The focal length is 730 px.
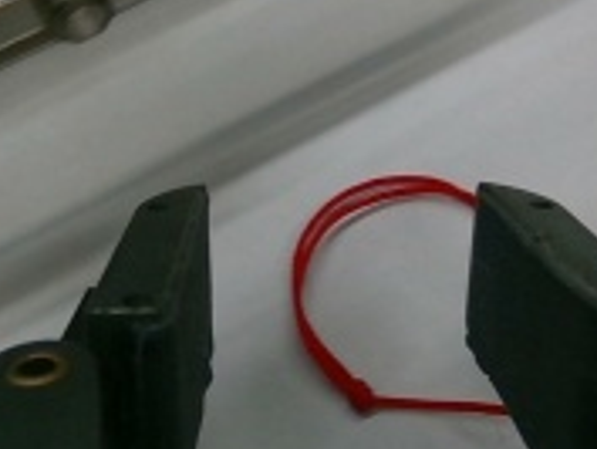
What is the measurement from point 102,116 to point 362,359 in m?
0.072

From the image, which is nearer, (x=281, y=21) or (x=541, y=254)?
(x=541, y=254)

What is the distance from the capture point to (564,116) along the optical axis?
14.6 cm

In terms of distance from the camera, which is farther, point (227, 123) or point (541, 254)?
point (227, 123)

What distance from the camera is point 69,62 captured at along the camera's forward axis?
0.507 ft

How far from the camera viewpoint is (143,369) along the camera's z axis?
0.070 m

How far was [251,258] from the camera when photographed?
0.445ft

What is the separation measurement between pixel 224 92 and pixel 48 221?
43 millimetres

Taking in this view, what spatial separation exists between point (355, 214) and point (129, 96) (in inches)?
2.10

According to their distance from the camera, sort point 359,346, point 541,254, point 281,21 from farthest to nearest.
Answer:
1. point 281,21
2. point 359,346
3. point 541,254

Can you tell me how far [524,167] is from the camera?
142mm

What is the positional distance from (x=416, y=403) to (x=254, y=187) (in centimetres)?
5.0

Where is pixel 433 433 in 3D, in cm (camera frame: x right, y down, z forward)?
(2.2, 3.4, 12.2)

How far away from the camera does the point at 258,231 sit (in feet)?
0.452

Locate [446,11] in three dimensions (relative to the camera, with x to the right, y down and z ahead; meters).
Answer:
(0.032, -0.046, 0.158)

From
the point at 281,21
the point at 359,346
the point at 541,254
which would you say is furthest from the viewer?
the point at 281,21

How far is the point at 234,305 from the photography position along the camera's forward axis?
132 mm

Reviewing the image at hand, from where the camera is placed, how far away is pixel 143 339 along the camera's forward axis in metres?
0.069

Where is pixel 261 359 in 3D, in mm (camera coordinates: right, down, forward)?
(-6, 23, 128)

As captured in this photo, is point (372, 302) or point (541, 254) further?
point (372, 302)

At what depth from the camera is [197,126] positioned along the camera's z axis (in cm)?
14.7

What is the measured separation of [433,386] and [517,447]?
0.64 inches

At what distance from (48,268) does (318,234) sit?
0.051m
